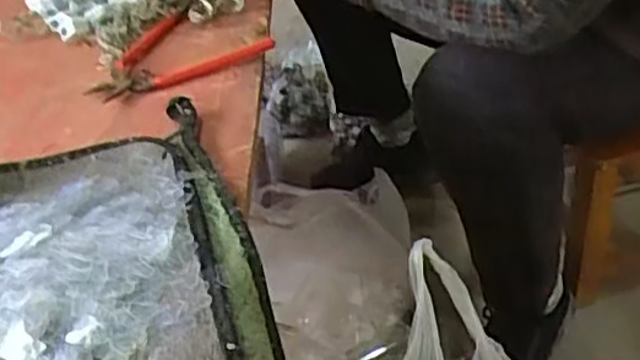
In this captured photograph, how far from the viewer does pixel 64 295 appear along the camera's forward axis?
39.5 cm

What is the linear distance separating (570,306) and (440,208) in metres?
0.318

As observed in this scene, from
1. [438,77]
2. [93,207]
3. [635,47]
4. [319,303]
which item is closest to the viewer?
[93,207]

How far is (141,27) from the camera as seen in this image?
669 millimetres

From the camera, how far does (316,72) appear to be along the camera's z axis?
1434mm

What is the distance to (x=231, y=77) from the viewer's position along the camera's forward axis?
0.602 m

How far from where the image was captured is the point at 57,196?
1.549 ft

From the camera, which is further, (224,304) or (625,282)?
(625,282)

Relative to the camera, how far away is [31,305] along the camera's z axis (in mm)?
388

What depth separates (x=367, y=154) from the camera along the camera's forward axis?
127.7 cm

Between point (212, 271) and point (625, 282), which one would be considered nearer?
point (212, 271)

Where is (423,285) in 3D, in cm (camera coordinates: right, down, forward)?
(8.6, 8.8, 63.2)

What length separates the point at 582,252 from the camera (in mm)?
1055

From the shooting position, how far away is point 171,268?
412 mm

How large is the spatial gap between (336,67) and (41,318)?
930 mm

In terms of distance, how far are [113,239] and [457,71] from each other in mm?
381

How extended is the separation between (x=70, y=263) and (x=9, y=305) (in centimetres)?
3.7

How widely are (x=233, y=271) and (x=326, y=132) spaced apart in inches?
41.00

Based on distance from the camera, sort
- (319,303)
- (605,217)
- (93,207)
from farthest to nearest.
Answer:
1. (605,217)
2. (319,303)
3. (93,207)

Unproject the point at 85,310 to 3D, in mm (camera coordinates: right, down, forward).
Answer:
(-118, 66, 389)

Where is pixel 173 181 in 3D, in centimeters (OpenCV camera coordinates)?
(-9.1, 0.1, 47.6)

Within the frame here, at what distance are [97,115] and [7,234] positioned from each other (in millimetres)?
153
